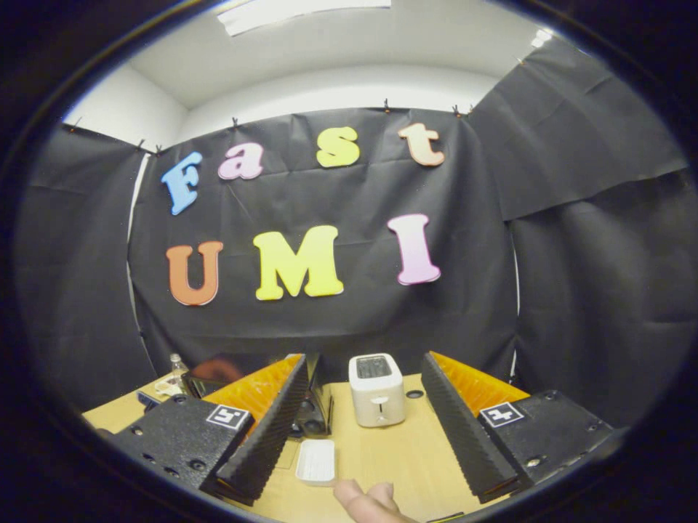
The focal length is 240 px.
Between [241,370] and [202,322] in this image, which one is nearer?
[241,370]

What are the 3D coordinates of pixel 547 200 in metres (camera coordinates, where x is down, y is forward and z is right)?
(-0.249, 0.564, 0.693)

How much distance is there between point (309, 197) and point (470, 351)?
3.387ft

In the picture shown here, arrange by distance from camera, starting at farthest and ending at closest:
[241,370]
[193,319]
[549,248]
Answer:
[193,319] > [549,248] > [241,370]

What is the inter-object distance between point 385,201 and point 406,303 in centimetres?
48.3

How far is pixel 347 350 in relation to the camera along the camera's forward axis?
87.2 centimetres

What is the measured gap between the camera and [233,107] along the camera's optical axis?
0.942m

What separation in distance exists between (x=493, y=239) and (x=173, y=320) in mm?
1444

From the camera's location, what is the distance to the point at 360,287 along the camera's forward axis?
2.980 ft

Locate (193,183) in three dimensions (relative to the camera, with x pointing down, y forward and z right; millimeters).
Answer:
(-428, 875, -745)

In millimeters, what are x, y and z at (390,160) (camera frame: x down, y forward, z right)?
(-524, 956, 183)

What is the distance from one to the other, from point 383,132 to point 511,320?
1184mm

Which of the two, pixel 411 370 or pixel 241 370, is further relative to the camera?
pixel 411 370

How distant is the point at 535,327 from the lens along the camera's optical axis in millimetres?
679

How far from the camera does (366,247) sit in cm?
92.9

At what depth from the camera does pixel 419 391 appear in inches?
24.76

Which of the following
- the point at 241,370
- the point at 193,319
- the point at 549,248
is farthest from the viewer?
the point at 193,319

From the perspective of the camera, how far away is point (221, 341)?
2.679 feet

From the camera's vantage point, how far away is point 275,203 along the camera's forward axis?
934mm

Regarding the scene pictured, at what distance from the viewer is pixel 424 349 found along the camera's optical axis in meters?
0.865

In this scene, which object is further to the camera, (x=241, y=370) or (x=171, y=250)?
(x=171, y=250)

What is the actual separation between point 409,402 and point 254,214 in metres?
0.988

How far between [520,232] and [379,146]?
2.537 ft
